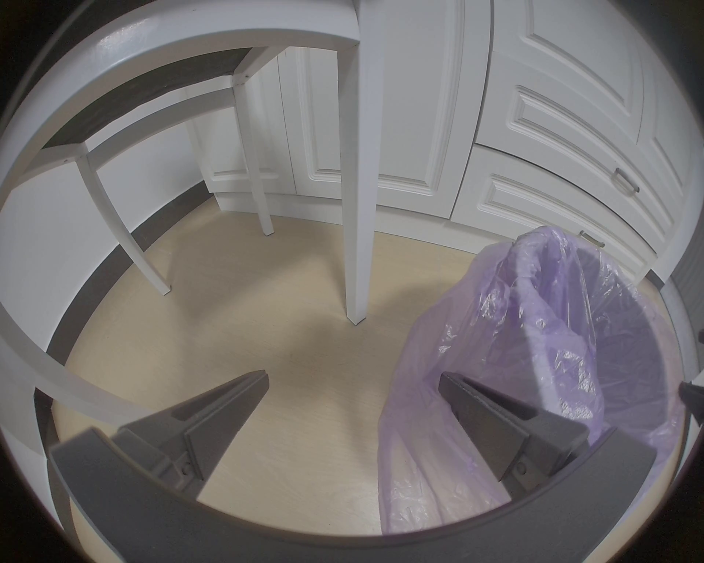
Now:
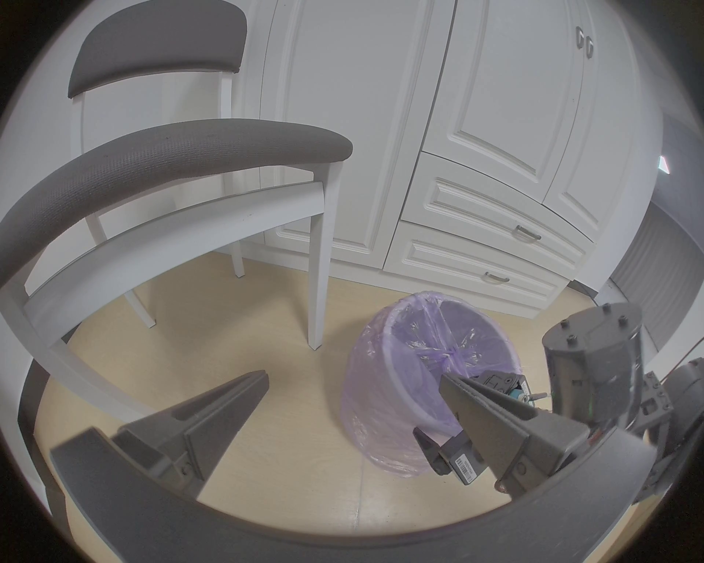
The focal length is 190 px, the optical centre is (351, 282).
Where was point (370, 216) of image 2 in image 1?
[432, 139]
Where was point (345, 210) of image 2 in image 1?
[397, 134]
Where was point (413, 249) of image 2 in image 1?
[492, 189]
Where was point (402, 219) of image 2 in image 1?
[477, 142]
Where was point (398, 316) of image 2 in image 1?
[525, 257]
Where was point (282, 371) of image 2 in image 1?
[308, 353]
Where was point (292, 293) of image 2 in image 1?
[330, 251]
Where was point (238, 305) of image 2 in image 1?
[262, 266]
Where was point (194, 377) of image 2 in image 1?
[199, 353]
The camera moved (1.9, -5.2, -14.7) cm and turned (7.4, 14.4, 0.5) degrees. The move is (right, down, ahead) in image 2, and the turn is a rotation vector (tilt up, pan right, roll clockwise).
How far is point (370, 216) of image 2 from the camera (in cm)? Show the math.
In image 1: (432, 139)
Lens distortion: too large to triangulate
Estimated depth ~ 50.2 cm
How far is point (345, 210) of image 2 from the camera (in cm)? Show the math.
In image 1: (397, 134)
Lens distortion: too large to triangulate
Estimated depth ~ 50.2 cm
